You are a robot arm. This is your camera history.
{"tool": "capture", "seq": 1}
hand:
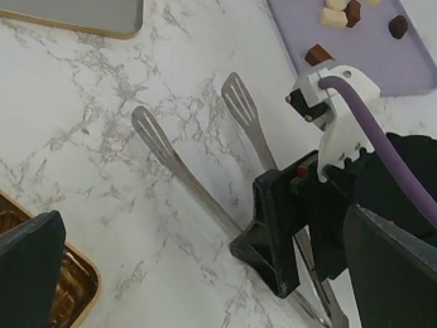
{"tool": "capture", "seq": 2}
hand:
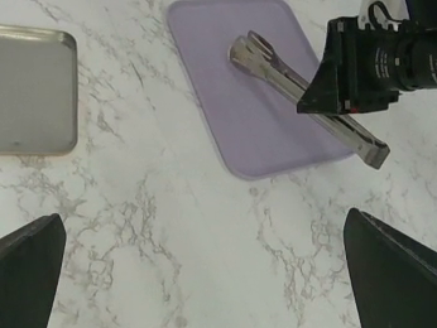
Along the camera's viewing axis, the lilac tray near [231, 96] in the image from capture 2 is 70 cm out.
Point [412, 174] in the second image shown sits 75 cm from the camera.
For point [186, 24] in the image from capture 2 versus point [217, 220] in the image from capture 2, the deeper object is point [186, 24] in the image from capture 2.
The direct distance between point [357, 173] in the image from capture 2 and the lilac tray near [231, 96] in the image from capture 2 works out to 21 cm.
